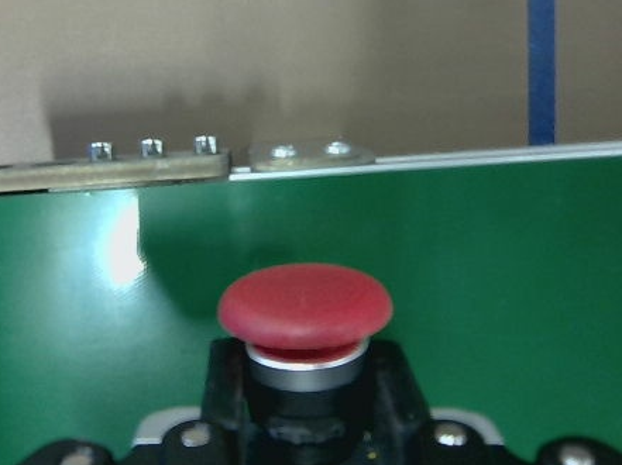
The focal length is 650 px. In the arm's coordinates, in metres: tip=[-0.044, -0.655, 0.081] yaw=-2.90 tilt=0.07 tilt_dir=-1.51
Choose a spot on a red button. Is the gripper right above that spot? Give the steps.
Red button: pixel (299, 312)
Spot straight below the gripper: (315, 379)
Gap right in the picture ~ -0.004 m
Gap up in the picture ~ 0.021 m
Picture right, in the arm's axes = (cos(yaw), sin(yaw)) = (cos(-2.90), sin(-2.90)) = (-0.971, -0.239)
Picture up, in the arm's axes = (-sin(yaw), cos(yaw)) = (0.239, -0.971)
Move = gap right * picture right + gap up * picture up = -0.004 * (-0.971, -0.239) + 0.021 * (0.239, -0.971) = (0.009, -0.019) m
New position = tip + move = (-0.044, -0.655) + (0.009, -0.019) = (-0.035, -0.674) m
Length of the move = sqrt(0.009**2 + (-0.019)**2) = 0.021 m
Lined up (within 0.02 m)? 0.021 >= 0.02, so no
